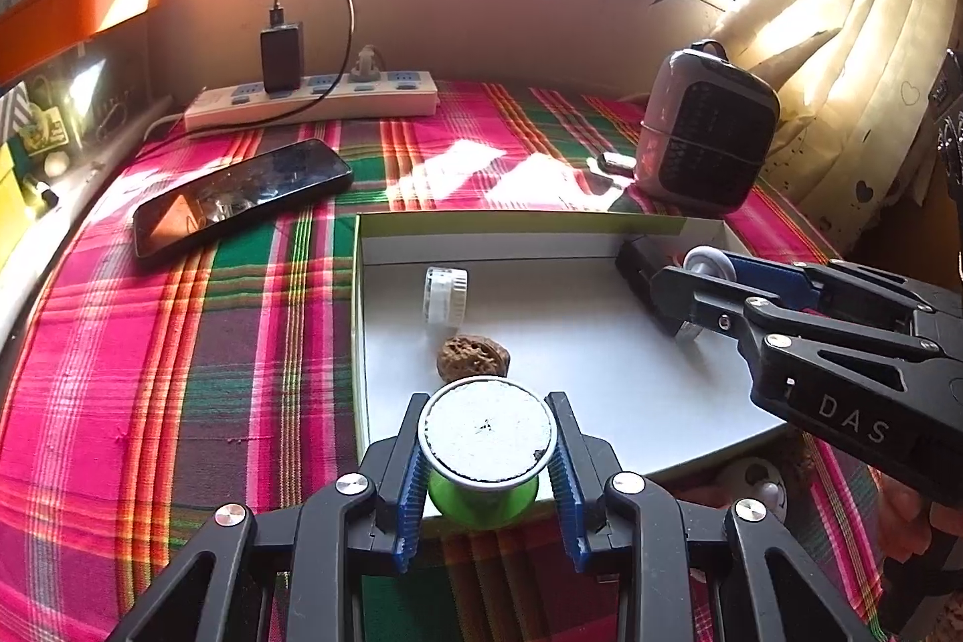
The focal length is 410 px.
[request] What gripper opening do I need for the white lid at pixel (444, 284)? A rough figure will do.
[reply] around 0.02 m
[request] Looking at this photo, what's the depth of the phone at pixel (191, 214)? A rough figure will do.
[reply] around 0.21 m
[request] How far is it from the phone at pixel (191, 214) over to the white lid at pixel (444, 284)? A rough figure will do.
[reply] around 0.18 m
